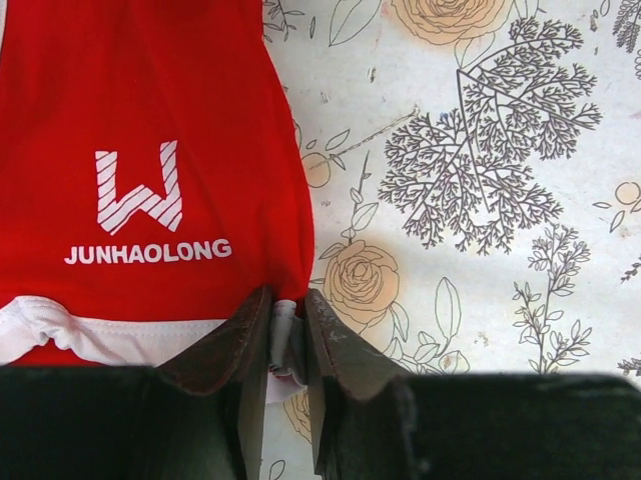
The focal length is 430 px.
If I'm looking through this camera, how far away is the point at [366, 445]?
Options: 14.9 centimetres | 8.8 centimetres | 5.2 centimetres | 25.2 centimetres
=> 5.2 centimetres
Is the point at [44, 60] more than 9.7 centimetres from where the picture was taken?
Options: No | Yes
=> Yes
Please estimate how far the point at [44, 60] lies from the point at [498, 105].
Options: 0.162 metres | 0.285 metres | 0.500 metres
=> 0.162 metres
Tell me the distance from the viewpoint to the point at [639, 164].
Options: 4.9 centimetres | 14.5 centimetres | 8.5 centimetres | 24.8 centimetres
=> 14.5 centimetres
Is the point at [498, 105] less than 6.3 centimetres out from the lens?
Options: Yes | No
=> No
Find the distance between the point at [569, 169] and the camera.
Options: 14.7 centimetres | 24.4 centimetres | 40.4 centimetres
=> 14.7 centimetres
